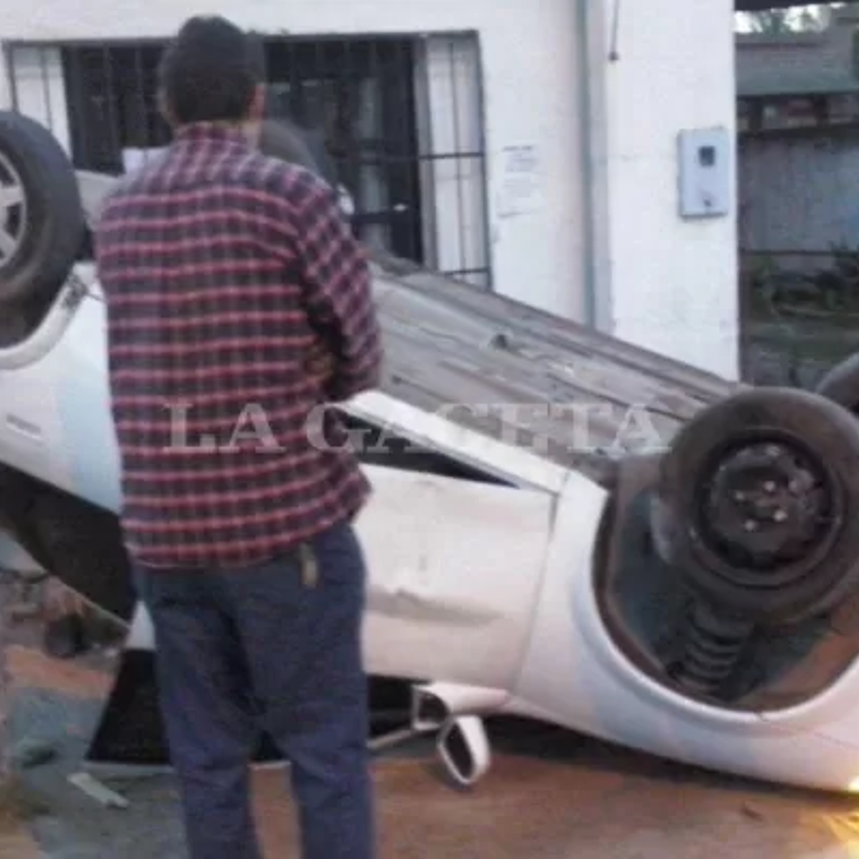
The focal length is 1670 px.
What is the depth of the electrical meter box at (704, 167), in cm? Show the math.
Edge pixels: (703, 128), (705, 218)
Physical size ≈ 39.6 cm
Size in pixels = √((705 - 703)² + (218 - 128)²) = 90 px
Depth = focal length × physical size / size in pixels = 1670 × 39.6 / 90 = 734.8 cm
